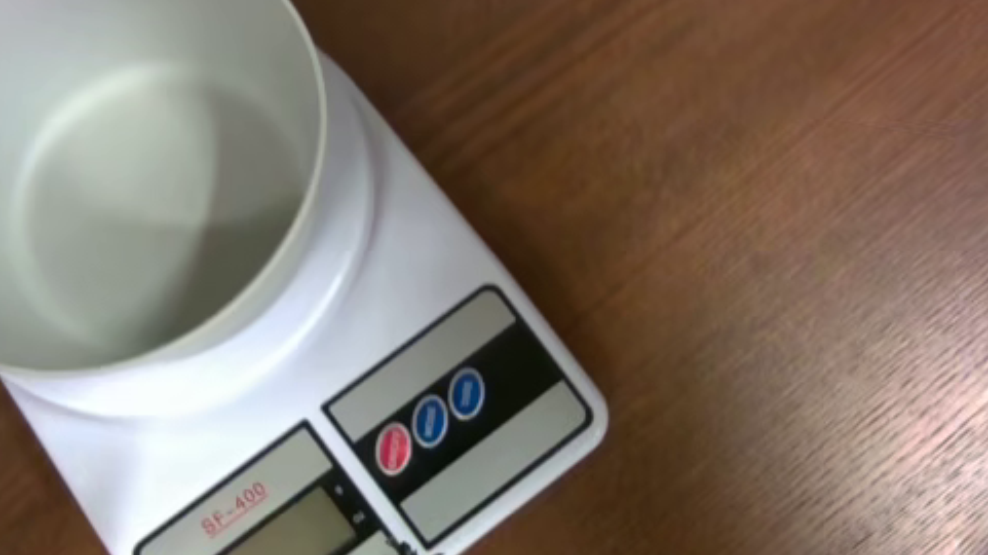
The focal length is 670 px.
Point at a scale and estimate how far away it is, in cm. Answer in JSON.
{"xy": [409, 408], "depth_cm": 21.2}
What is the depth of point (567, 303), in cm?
23.5
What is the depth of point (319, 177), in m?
0.156
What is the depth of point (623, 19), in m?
0.254
